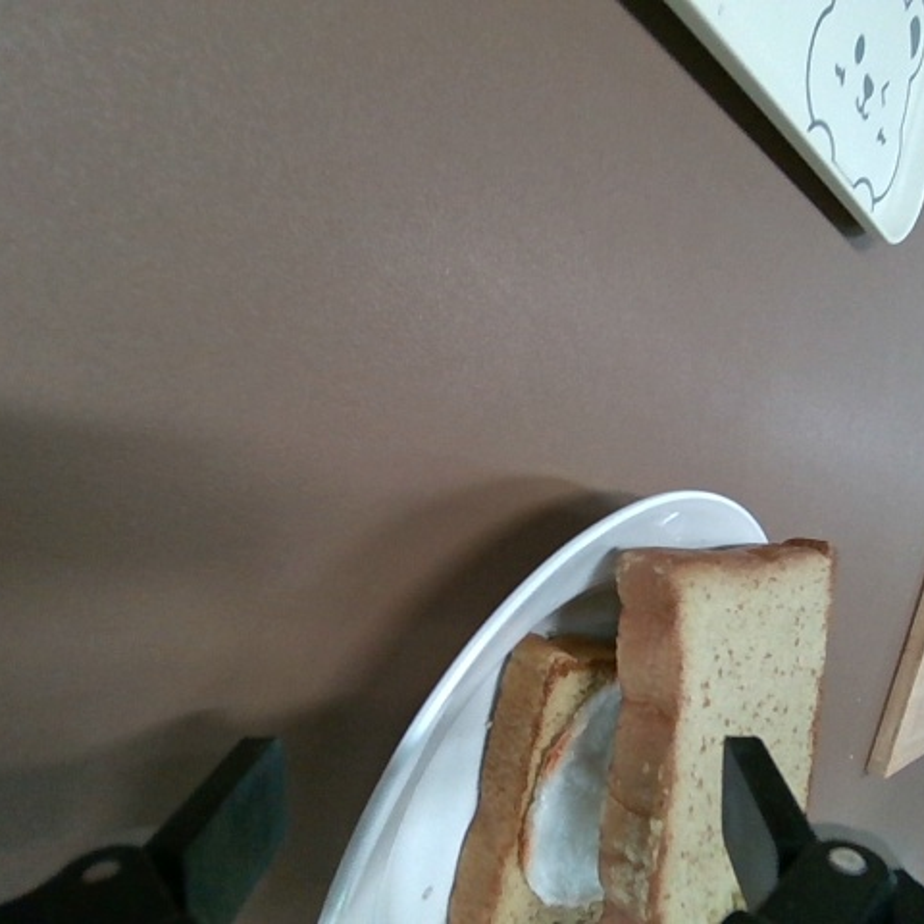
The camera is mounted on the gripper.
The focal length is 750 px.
Is the plate near (422, 838) left or right of the gripper, and by how much in cm?
=> left by 2.6
Moving forward 2 centimetres along where it's aimed, does the hand stay short of the plate near (422, 838)?
=> yes
To have my jaws aim straight at the plate near (422, 838), which way in my camera view: up or down?
=> down
